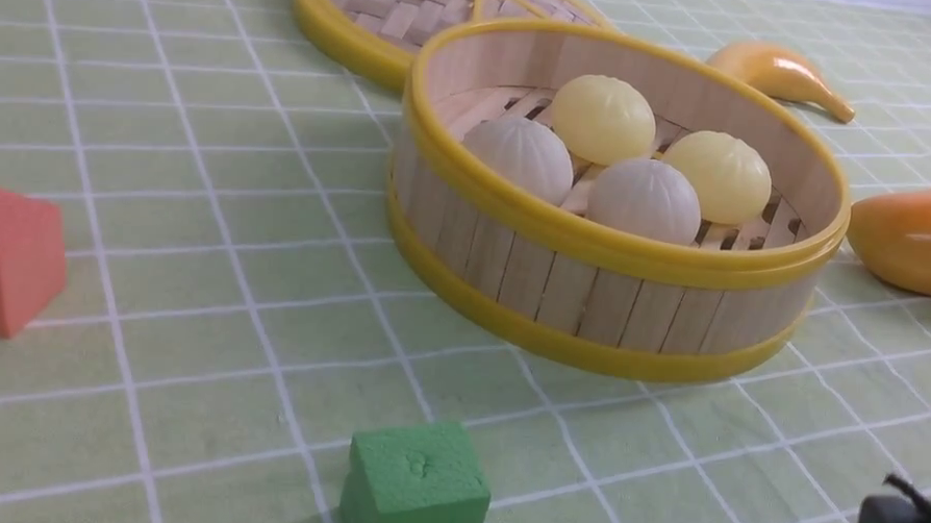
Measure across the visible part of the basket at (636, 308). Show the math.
Actual size: about 19.1 cm
Edge pixels: (400, 134), (818, 273)
Size in pixels = sqrt((818 - 400)^2 + (273 - 134)^2) = 441 px
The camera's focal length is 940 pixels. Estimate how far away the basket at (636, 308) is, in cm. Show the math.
Depth = focal length * actual size / size in pixels = 940 * 19.1 / 441 = 40.7 cm
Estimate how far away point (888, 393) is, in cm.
44.5
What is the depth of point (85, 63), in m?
0.46
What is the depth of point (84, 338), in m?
0.33
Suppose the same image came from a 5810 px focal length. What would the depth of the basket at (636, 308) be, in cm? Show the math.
Depth = focal length * actual size / size in pixels = 5810 * 19.1 / 441 = 251.6 cm
